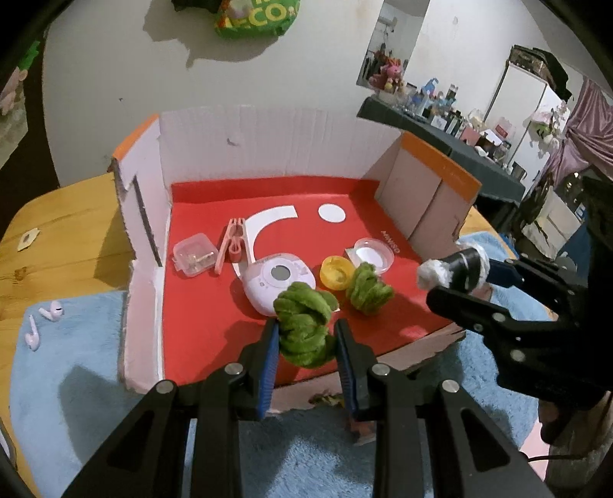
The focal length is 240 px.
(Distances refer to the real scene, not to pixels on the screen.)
* **the spot at pixel (404, 122) ↔ the spot at pixel (350, 338) distance:** 1.134 m
* **the spot at pixel (366, 255) distance from the spot at pixel (151, 188):** 0.209 m
* **farther object (the spot at pixel (343, 307) | the spot at pixel (336, 106)):** the spot at pixel (336, 106)
* **the spot at pixel (404, 122) range from camera:** 0.877 m
* **the spot at pixel (151, 188) range from camera:** 0.156 m
* **foreground pick, the spot at pixel (350, 338) vs the spot at pixel (366, 255):** the spot at pixel (350, 338)
* **distance camera to the spot at pixel (249, 312):** 0.167 m
* **Distance (the spot at pixel (343, 307), the spot at pixel (336, 106)):** 1.296 m
